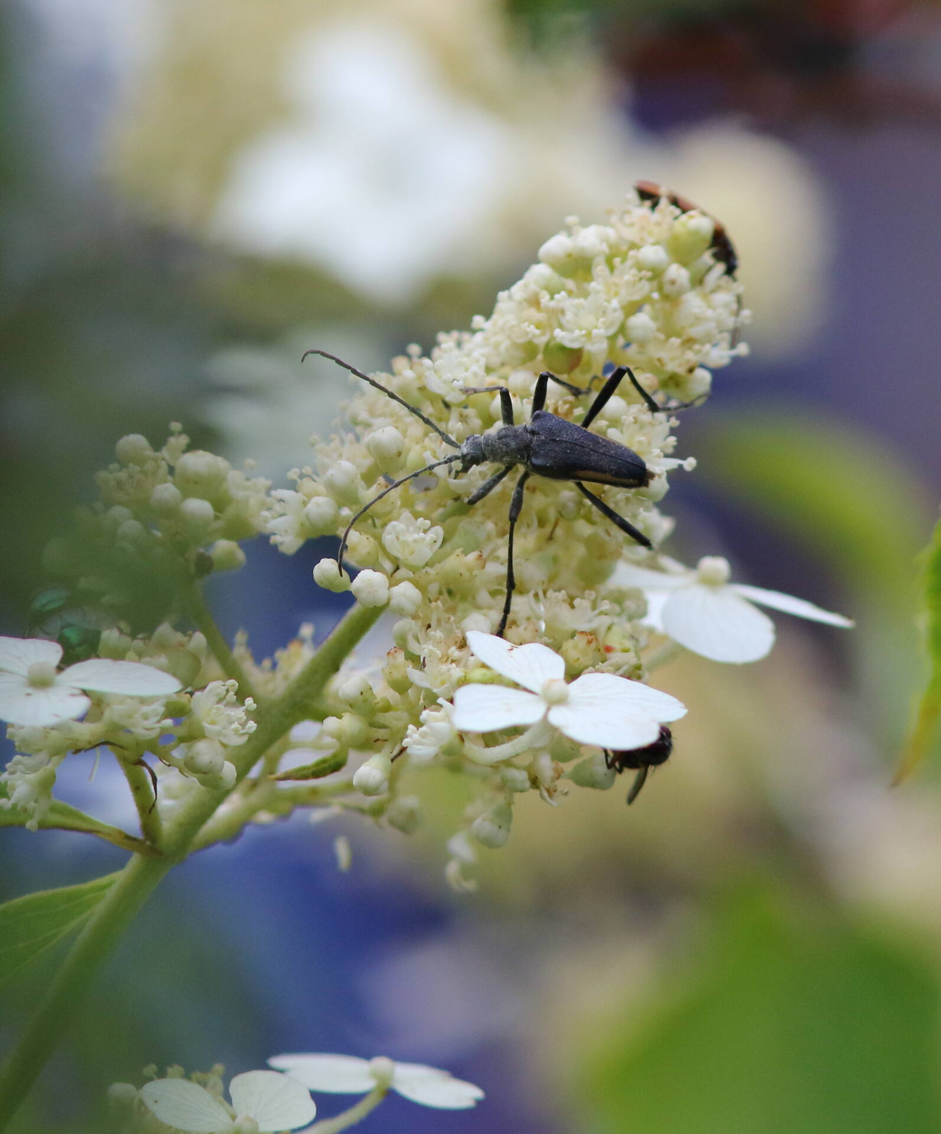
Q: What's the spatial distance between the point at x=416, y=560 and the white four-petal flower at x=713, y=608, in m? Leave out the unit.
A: 0.031
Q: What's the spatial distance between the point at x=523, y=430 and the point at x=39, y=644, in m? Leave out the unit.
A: 0.039
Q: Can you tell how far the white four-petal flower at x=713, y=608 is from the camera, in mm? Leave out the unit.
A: 134
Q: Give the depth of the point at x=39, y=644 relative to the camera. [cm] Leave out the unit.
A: 9.8
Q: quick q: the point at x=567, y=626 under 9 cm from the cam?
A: no
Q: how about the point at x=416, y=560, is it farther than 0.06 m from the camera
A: yes
